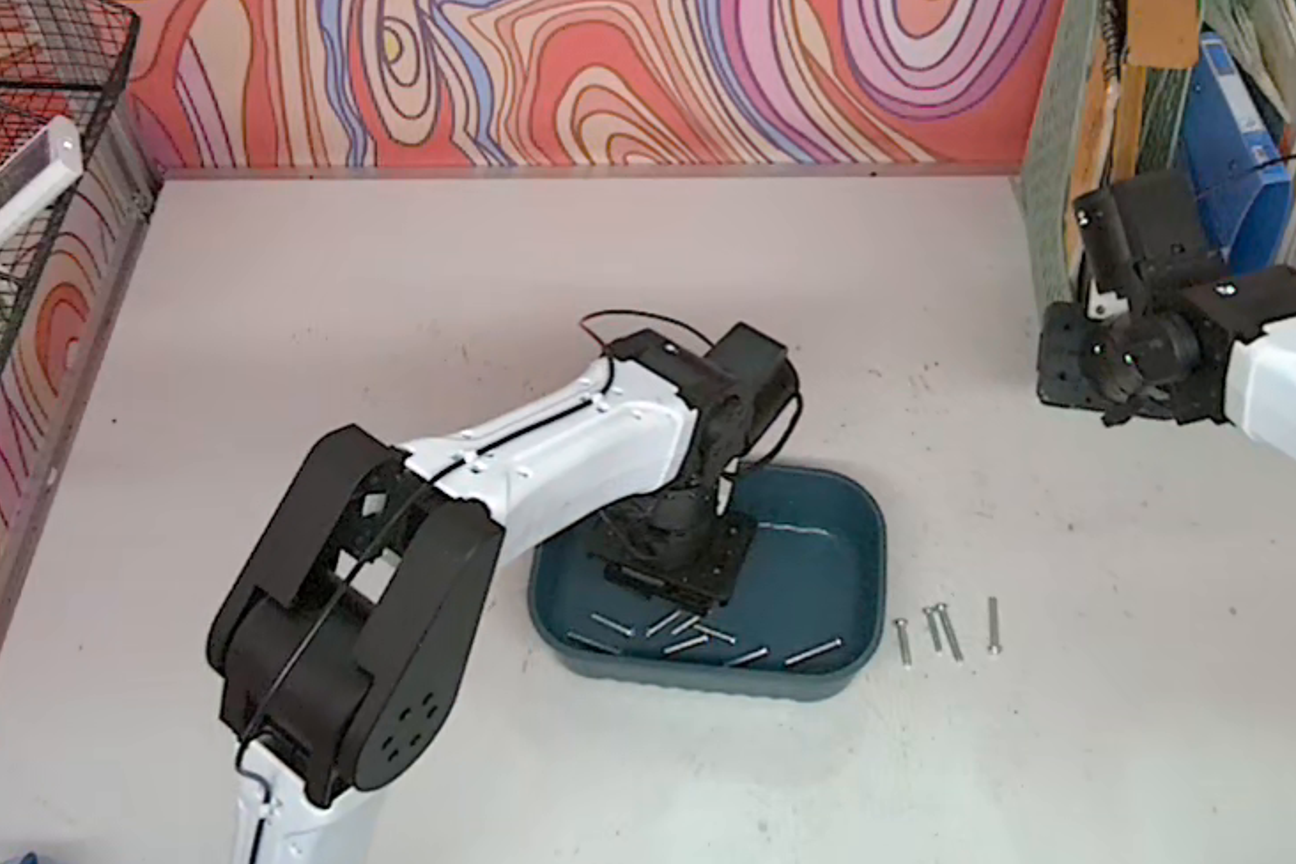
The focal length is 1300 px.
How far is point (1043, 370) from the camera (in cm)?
83.3
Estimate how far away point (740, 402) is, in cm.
73.1
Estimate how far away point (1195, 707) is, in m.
0.898
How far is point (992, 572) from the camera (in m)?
0.966
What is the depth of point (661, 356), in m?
0.730
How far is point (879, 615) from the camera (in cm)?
87.9
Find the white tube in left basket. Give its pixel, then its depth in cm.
(29, 179), 75.9 cm
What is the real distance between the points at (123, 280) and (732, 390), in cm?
73.4
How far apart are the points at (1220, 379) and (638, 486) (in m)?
0.298
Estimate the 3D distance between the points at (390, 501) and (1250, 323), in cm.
41.5
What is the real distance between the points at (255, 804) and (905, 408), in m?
0.623
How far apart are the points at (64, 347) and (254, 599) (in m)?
0.709
